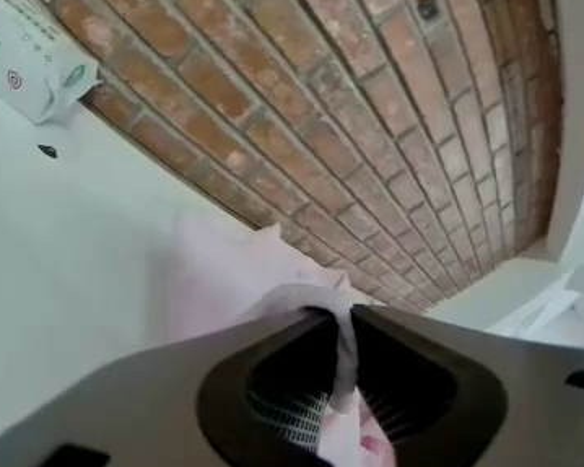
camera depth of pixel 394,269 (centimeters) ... 66.1
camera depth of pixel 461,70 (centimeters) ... 26.1
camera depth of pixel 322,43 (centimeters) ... 23.9
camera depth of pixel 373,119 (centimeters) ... 32.1
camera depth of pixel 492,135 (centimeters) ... 35.3
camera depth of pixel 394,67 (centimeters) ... 26.2
